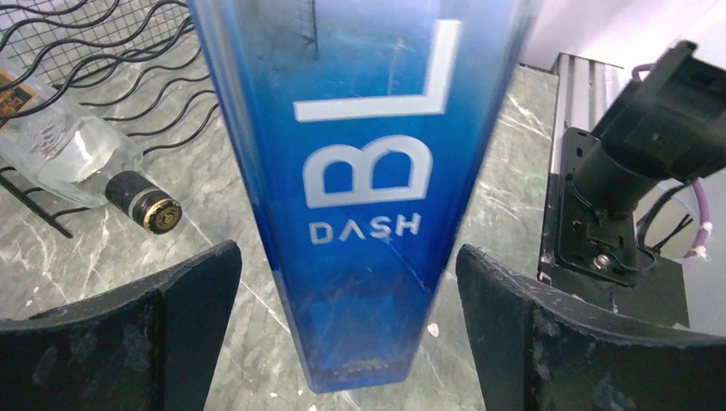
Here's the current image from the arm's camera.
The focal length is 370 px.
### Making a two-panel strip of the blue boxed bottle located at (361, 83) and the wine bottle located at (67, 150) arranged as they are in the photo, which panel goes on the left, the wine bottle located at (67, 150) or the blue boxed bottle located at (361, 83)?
the wine bottle

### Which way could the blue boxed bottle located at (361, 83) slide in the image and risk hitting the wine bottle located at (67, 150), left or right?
left

